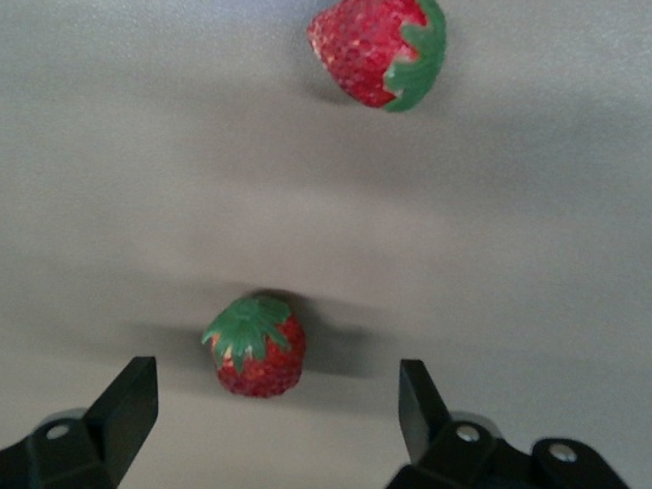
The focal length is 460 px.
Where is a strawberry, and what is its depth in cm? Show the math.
Location: (379, 43)
Endpoints: (337, 81), (438, 6)
Span in the image = sqrt((438 - 337)**2 + (81 - 6)**2) = 126 px
Real span ~ 3.0 cm
Depth = focal length * real span / span in the image = 460 * 3.0 / 126 = 11.0 cm
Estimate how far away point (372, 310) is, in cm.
16.1
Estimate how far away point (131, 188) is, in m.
0.151
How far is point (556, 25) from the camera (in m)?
0.130
